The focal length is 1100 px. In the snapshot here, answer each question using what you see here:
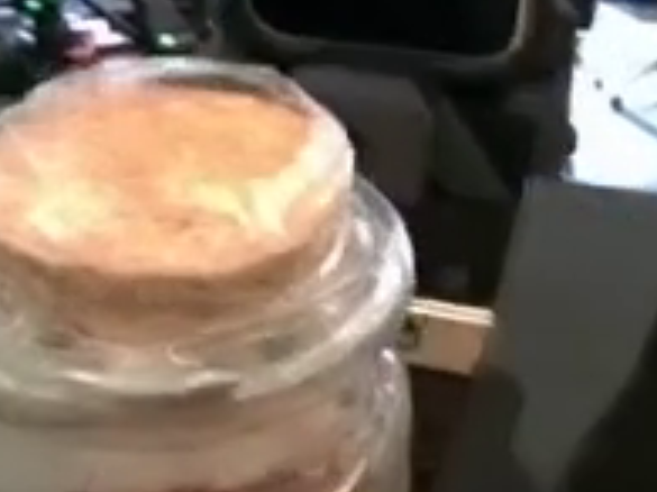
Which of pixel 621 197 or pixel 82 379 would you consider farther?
pixel 621 197

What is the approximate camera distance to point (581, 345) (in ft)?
0.399

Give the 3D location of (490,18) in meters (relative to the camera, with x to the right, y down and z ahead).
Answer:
(0.023, -0.033, 0.161)

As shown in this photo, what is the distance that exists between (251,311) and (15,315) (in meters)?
0.017

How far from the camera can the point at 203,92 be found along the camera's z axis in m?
0.088

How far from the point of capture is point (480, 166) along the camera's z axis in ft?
0.528

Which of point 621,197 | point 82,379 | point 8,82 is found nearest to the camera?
point 82,379

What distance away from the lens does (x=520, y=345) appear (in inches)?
4.78

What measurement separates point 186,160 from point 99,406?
1.9cm

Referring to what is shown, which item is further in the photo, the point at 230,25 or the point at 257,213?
the point at 230,25

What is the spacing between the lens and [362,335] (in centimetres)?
8.0

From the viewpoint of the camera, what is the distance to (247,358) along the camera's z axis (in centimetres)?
7.5

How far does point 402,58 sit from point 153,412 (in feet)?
0.339

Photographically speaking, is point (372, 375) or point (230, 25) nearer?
point (372, 375)

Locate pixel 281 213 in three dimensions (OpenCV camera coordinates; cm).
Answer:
(-0.3, -0.2, 7.7)

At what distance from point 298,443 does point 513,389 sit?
0.043 m

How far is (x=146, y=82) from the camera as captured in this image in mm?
90

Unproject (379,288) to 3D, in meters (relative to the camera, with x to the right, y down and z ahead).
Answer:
(0.004, 0.003, 0.082)

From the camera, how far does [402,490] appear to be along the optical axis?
0.306ft

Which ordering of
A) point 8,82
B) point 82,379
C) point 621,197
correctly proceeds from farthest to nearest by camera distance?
point 8,82, point 621,197, point 82,379

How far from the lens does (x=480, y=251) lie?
0.159 meters
